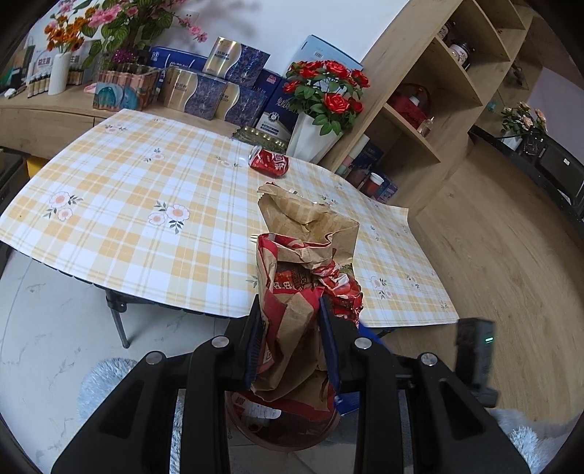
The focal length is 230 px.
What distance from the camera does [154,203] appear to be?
0.308 meters

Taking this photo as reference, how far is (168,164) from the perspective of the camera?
38.9cm

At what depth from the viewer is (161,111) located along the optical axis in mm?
611

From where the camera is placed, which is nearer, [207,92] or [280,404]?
[280,404]

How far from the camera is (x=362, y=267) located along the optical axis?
490 mm

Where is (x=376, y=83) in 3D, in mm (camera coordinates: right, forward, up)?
(320, 635, 592)

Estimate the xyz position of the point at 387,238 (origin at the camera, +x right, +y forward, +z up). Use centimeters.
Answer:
(31.7, 69.1, 1.4)

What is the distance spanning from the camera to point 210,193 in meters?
0.395

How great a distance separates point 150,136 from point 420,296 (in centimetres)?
83.0

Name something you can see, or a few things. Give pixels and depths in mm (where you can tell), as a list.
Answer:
- grey fluffy rug (106, 379)
- dark red bin (284, 434): 398 mm
- checked tablecloth (146, 204): 296 mm
- red drink can (269, 166): 541 mm

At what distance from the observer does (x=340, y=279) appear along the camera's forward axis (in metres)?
0.147

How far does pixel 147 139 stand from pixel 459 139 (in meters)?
1.145

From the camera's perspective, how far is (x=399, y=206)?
3.228 ft

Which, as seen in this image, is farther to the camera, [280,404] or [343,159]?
[343,159]

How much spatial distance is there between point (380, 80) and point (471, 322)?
81.8cm

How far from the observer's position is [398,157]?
1.027m

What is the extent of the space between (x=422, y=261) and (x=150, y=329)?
100.3 cm

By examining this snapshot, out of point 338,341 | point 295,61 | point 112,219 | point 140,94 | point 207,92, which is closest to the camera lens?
point 338,341
